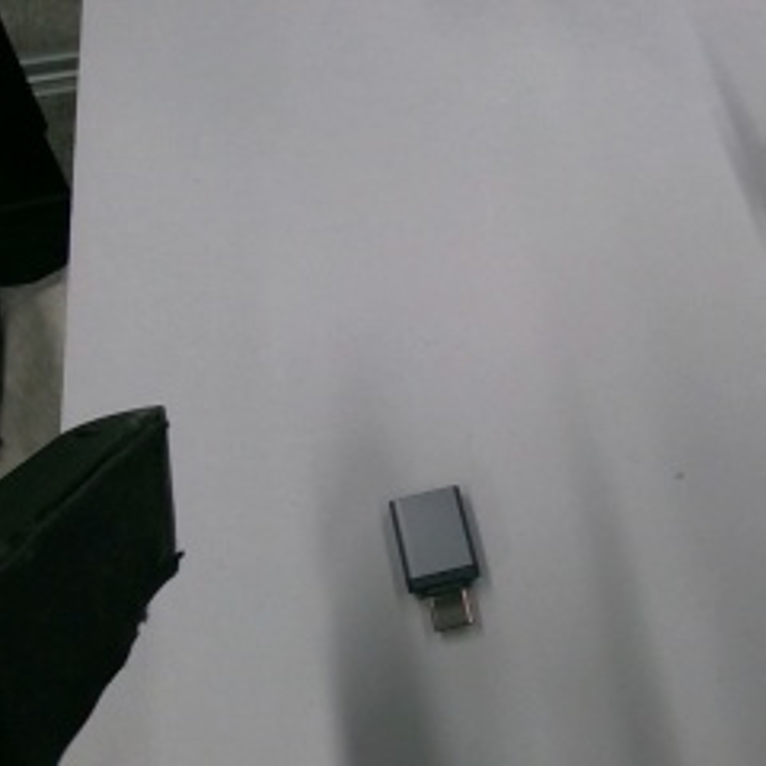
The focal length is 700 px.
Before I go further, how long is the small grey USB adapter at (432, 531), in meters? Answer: 0.026 m end to end.
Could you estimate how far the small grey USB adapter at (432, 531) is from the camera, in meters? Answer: It's roughly 0.135 m from the lens.
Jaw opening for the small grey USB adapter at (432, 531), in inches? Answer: That'd be about 0.6 in.
